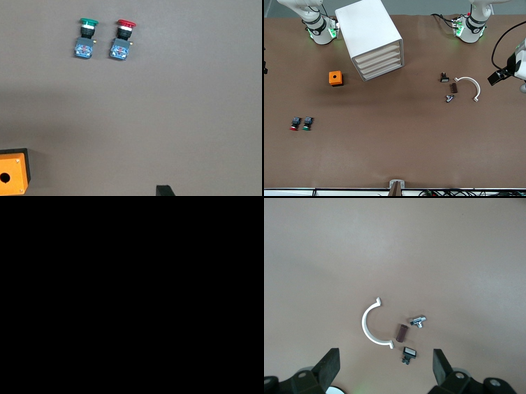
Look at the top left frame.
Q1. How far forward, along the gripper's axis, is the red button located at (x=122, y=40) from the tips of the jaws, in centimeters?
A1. Close to 39.8 centimeters.

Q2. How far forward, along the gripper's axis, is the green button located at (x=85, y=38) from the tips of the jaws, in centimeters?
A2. Close to 40.0 centimeters.

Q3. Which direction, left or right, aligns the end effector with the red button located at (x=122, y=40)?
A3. For the red button located at (x=122, y=40), it's right.

